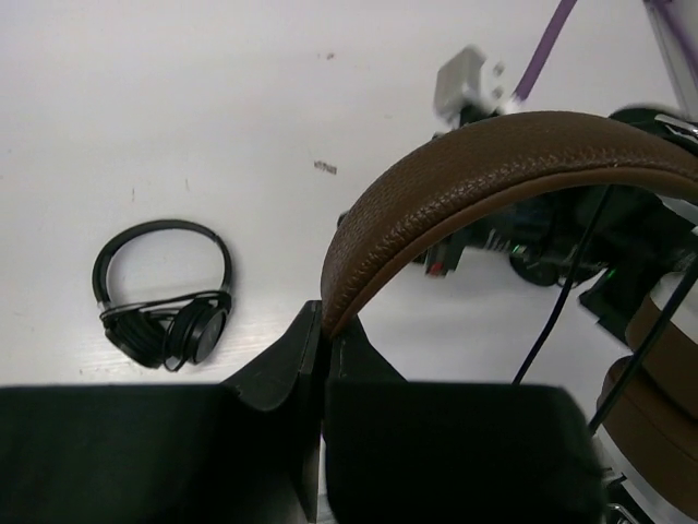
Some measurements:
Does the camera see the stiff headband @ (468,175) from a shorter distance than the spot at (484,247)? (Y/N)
Y
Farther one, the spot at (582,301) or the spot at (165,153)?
the spot at (165,153)
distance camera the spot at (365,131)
0.571 metres
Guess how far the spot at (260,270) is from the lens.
0.515 metres
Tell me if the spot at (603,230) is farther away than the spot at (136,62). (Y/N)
N
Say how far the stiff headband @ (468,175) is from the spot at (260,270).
0.442 metres
